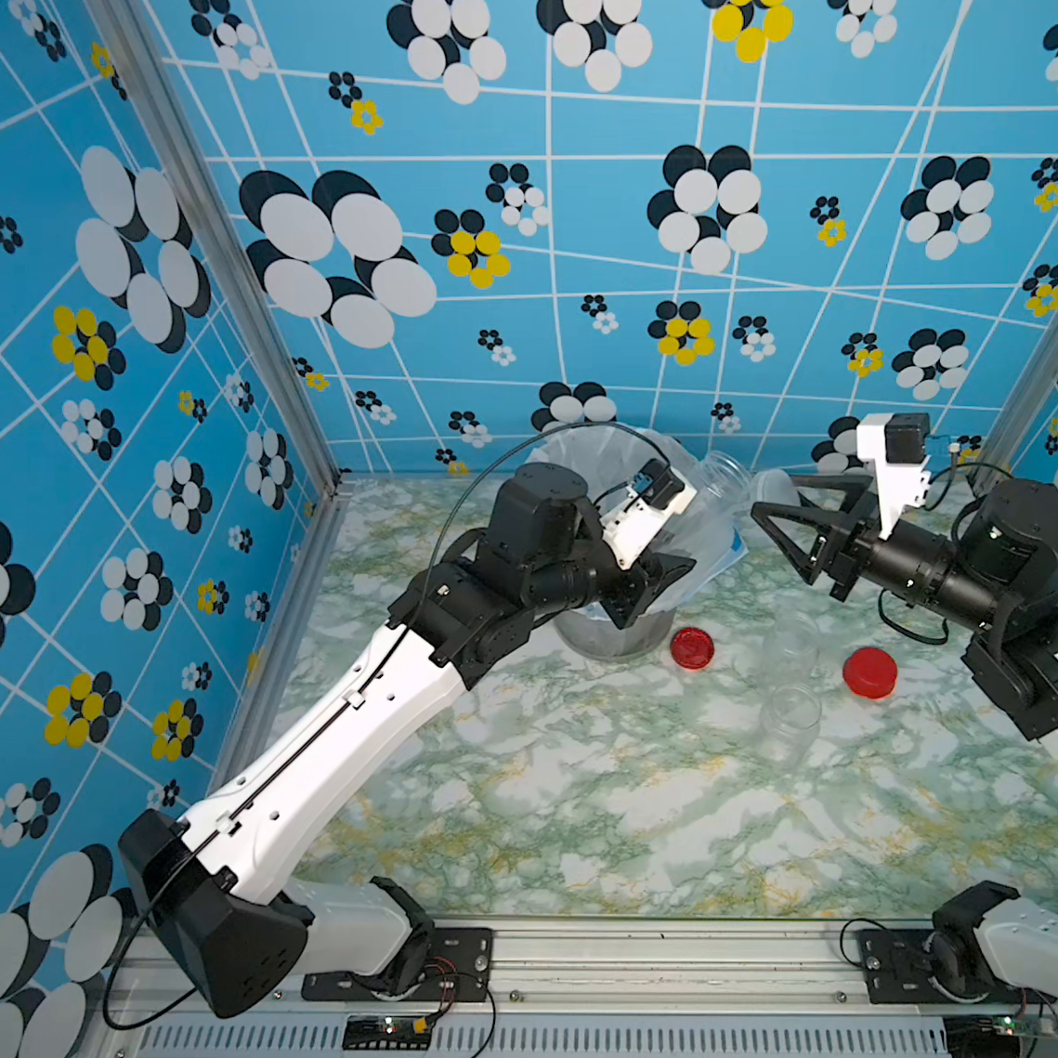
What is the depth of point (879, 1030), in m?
0.72
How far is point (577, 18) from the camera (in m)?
0.75
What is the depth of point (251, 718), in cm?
98.9
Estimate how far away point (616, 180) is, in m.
0.88
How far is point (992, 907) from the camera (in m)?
0.65
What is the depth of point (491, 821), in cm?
85.4
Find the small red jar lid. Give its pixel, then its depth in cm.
(692, 648), 101.1 cm
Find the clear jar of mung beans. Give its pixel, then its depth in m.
(796, 662), 1.009 m
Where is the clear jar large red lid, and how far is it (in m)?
(785, 738), 0.928 m
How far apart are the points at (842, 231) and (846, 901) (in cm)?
85.0
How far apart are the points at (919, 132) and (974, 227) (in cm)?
16.4
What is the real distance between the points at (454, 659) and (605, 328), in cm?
71.9
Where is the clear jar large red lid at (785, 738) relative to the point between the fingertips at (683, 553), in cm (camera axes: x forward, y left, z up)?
25.2, -16.5, -25.8
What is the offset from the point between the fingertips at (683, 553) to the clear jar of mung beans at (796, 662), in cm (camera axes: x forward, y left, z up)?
33.3, -20.2, -16.9
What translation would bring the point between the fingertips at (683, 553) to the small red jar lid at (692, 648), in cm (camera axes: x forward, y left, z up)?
33.6, -4.9, -14.9
